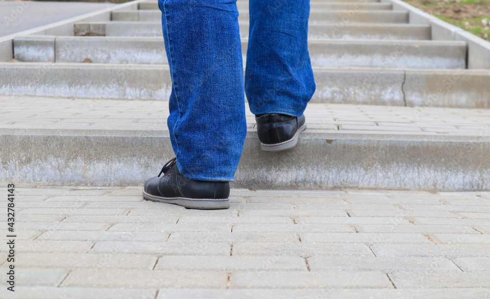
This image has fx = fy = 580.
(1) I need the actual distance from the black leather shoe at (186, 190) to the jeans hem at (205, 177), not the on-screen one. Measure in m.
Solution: 0.06 m.
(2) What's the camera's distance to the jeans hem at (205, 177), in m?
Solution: 1.28 m.
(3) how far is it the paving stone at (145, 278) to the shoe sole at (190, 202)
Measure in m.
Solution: 0.36 m.
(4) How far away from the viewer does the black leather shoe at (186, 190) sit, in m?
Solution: 1.30 m.
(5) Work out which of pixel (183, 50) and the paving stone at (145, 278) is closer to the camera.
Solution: The paving stone at (145, 278).
